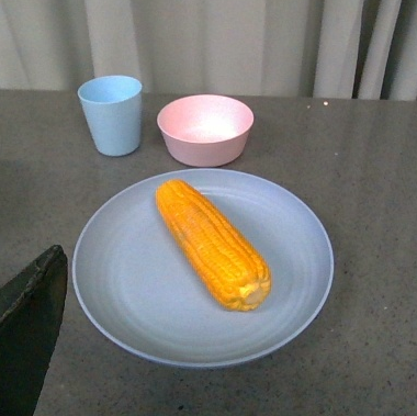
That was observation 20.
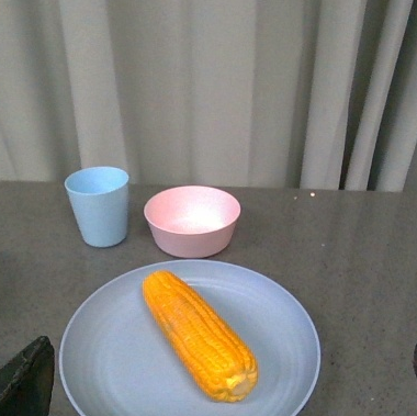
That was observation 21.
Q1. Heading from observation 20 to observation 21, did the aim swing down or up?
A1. up

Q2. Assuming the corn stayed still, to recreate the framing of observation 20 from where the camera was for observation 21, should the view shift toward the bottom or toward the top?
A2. toward the bottom

